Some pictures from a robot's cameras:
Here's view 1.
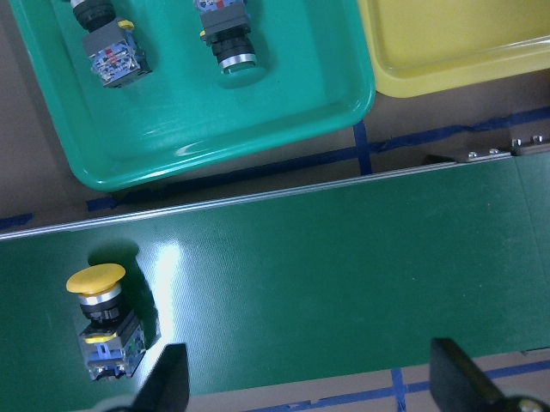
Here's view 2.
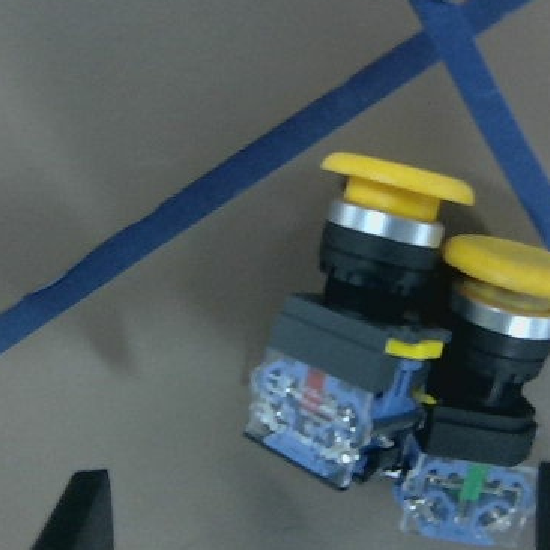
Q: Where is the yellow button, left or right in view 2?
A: Right.
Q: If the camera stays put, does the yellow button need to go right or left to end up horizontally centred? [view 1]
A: Right.
